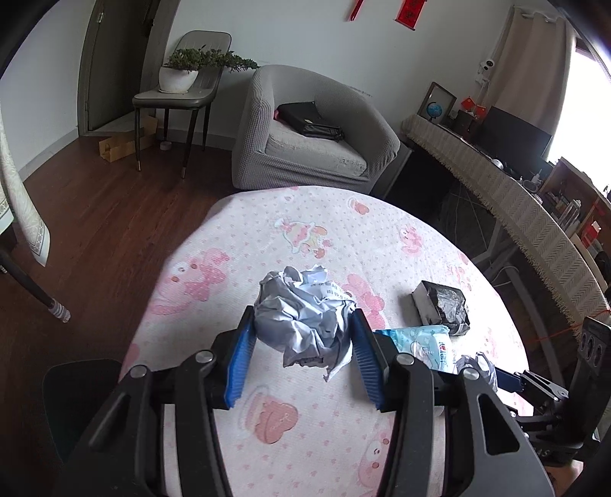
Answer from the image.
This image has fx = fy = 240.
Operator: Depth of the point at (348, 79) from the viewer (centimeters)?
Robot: 116.2 centimeters.
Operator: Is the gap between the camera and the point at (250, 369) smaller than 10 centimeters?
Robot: No.
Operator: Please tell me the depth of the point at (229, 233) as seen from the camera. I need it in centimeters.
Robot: 20.5 centimeters.
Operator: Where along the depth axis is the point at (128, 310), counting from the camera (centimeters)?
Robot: 56.0 centimeters.
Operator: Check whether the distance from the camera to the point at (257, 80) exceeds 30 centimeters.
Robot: Yes.
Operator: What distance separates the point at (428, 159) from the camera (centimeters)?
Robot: 128.6 centimeters.
